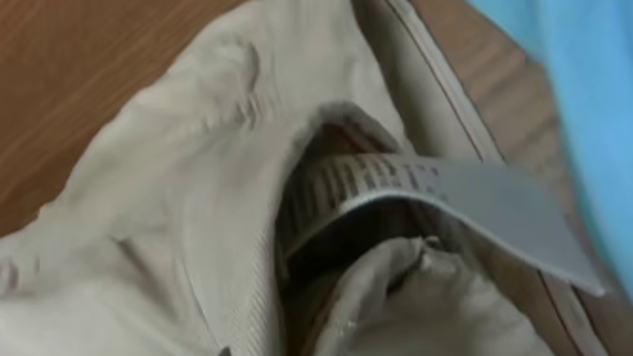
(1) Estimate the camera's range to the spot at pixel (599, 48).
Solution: Approx. 190 mm.
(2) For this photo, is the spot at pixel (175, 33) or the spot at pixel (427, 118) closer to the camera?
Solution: The spot at pixel (427, 118).
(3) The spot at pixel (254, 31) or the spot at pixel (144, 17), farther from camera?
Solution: The spot at pixel (144, 17).
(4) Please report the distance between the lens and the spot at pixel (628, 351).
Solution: Approx. 204 mm.
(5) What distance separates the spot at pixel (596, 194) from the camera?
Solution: Approx. 191 mm.
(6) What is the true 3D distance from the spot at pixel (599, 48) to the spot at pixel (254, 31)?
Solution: Approx. 138 mm.
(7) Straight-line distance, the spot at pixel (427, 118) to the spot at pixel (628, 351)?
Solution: Approx. 104 mm.
